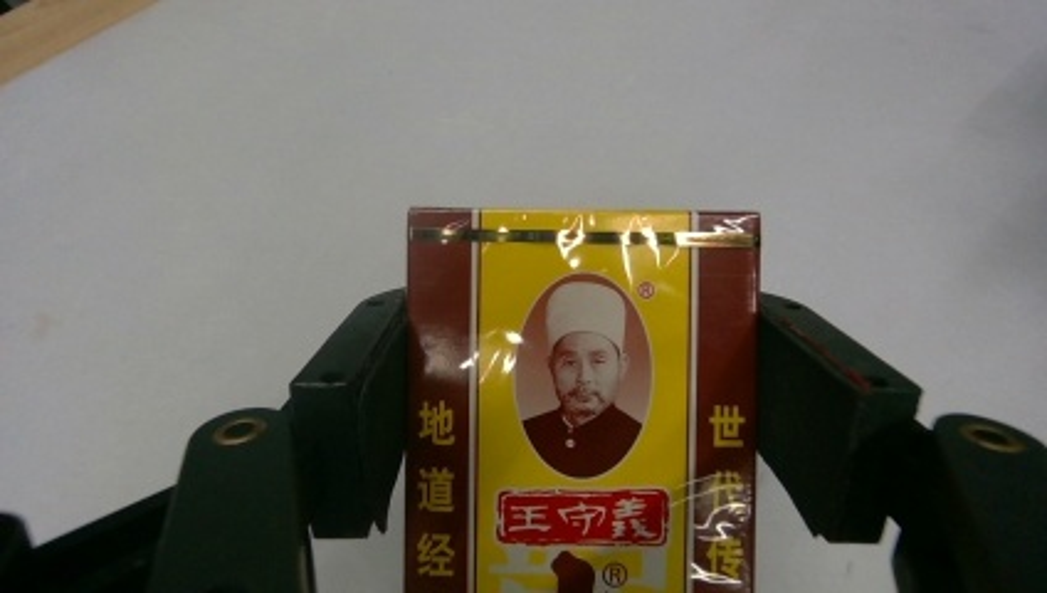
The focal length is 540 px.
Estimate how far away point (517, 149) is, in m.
0.195
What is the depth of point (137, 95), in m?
0.218
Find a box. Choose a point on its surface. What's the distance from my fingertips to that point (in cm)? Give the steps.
Where the fingertips would meet: pixel (569, 332), depth ≈ 11.4 cm
Box: pixel (579, 468), depth ≈ 8.1 cm
Forward = object depth - fingertip depth = 8.1 - 11.4 = -3.3 cm
Right of the fingertips ≈ -0.1 cm
Down from the fingertips ≈ 1.8 cm
Straight-line distance = sqrt(forward^2 + right^2 + down^2) = sqrt((-3.3)^2 + (-0.1)^2 + 1.8^2) = 3.8 cm
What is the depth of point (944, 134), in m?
0.189
